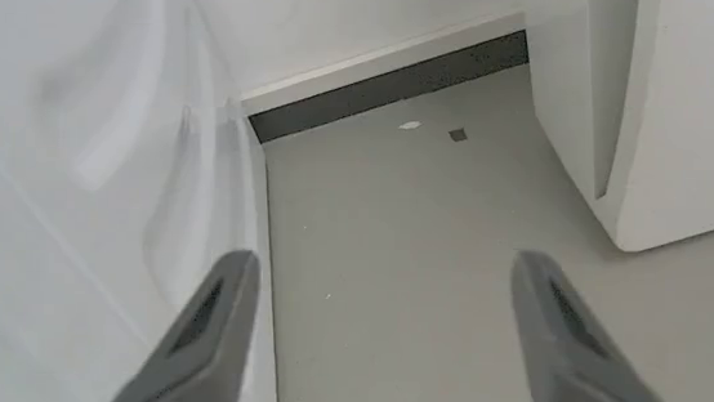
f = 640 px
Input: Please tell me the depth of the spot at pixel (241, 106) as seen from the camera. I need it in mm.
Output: 734 mm
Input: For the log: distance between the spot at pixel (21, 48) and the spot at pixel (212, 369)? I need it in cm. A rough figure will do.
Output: 25 cm
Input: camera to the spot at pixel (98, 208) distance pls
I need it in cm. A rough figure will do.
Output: 31 cm
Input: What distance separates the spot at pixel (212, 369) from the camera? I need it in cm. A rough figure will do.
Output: 8 cm
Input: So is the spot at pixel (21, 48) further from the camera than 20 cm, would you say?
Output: yes
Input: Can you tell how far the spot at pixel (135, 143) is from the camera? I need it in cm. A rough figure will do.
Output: 38 cm
